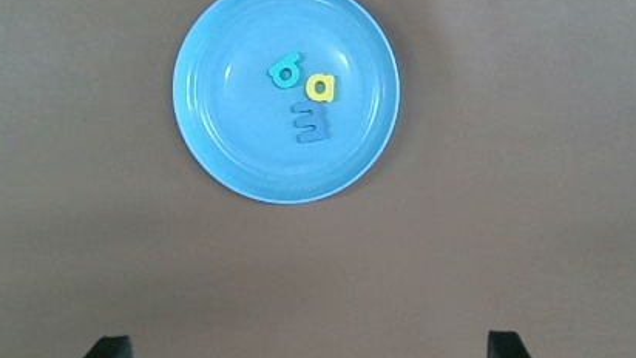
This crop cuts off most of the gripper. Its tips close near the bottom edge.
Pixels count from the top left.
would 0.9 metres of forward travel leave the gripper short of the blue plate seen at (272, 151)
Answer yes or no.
no
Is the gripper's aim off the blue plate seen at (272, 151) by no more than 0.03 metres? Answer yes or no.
no
